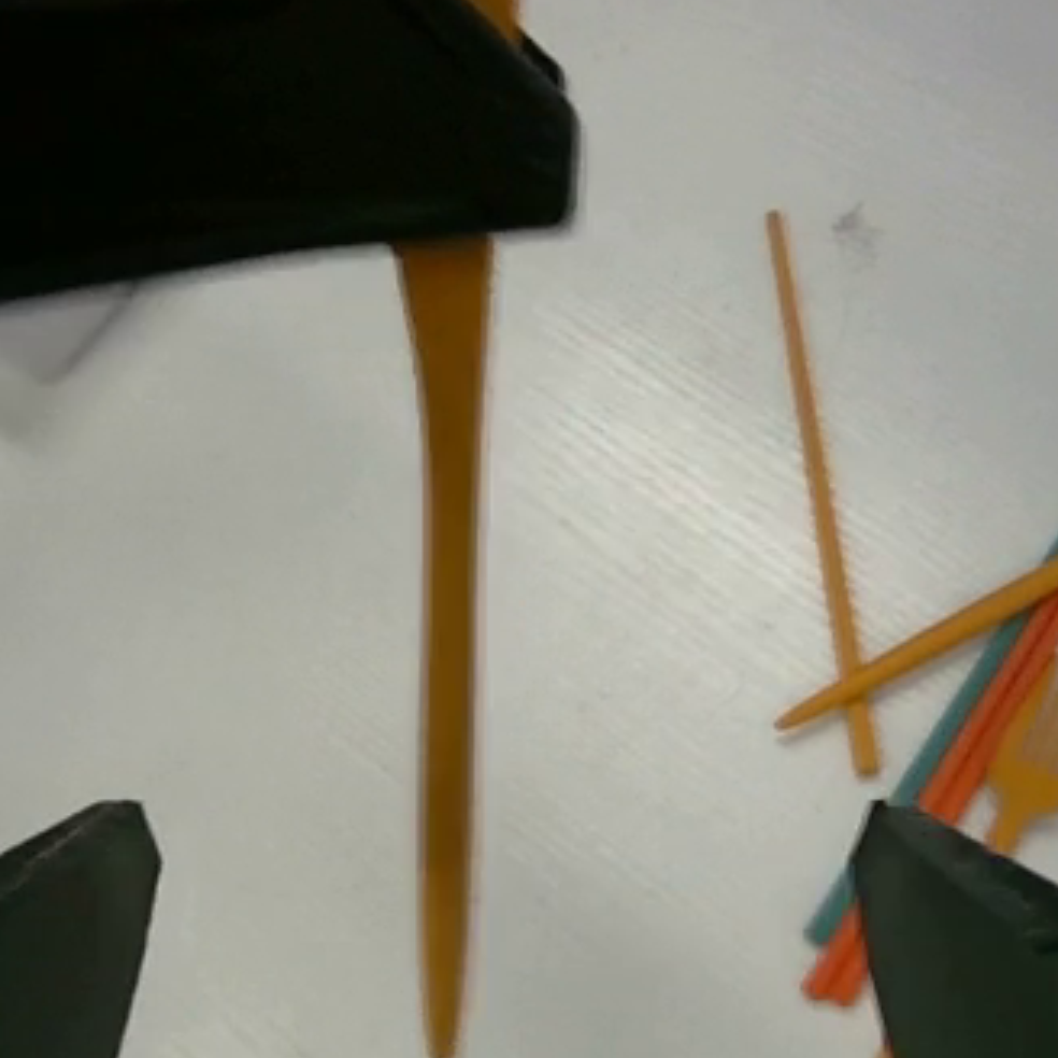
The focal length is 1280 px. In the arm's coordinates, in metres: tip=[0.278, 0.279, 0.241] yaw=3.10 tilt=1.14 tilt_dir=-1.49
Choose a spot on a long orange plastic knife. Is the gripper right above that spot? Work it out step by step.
Long orange plastic knife: at (446, 288)
Where the gripper would land: (716, 931)
Gap right in the picture ≈ 0.003 m
Gap up in the picture ≈ 0.053 m
Picture right, in the arm's axes = (cos(yaw), sin(yaw)) = (cos(3.10), sin(3.10)) = (-0.999, 0.042)
Picture up, in the arm's axes = (-sin(yaw), cos(yaw)) = (-0.042, -0.999)
Move = gap right · picture right + gap up · picture up = 0.003 · (-0.999, 0.042) + 0.053 · (-0.042, -0.999) = (-0.005, -0.053) m
Goal = tip + move = (0.278, 0.279) + (-0.005, -0.053) = (0.273, 0.226) m
Length of the move = √((-0.005)² + (-0.053)²) = 0.053 m
Lined up (within 0.02 m)? 0.053 ≥ 0.02, so no
